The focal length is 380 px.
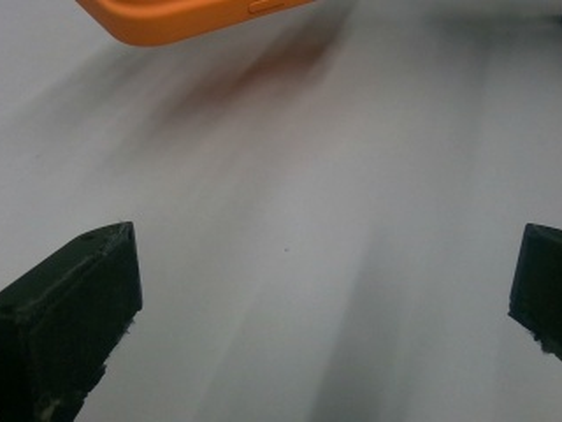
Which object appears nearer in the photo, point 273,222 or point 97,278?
point 97,278

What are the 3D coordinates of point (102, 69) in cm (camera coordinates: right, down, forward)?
(-10.4, -8.2, 22.4)

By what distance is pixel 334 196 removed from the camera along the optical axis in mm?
182

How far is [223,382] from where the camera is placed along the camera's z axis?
0.13 meters

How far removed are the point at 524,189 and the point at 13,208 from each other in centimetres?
24.3

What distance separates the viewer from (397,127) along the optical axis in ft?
0.70

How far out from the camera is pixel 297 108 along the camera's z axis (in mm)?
217

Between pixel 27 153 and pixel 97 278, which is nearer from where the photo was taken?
pixel 97 278

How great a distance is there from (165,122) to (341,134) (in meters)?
0.09

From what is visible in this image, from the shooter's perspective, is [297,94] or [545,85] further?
[545,85]

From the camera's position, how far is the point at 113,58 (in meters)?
0.23

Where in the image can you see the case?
[183,18]

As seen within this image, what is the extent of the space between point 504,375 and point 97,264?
14.5 centimetres

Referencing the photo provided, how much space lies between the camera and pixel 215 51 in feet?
0.80

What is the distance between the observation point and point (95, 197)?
17.2 cm

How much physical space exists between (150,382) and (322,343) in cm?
6.1

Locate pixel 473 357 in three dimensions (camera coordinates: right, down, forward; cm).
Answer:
(7.3, 5.6, 14.2)

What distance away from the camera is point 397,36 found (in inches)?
10.62
